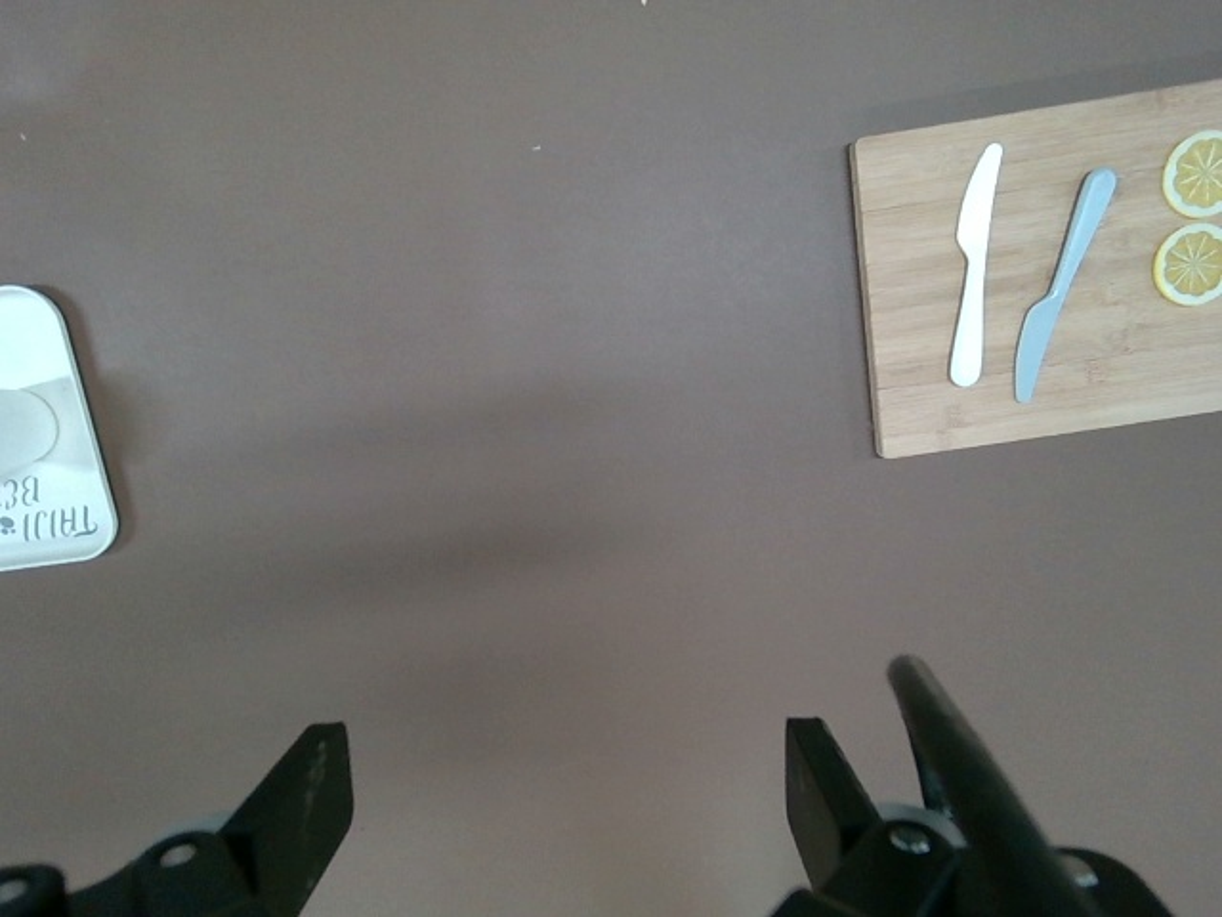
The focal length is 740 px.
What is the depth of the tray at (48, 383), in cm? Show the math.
Real size ≈ 20.8 cm
Edges: (60, 310), (60, 564)
Size in pixels = 564 - 310 = 254 px
Depth = focal length · real size / size in pixels = 740 · 20.8 / 254 = 60.6 cm
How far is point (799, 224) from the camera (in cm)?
55.1
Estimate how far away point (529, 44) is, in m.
0.530
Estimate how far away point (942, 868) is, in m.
0.098
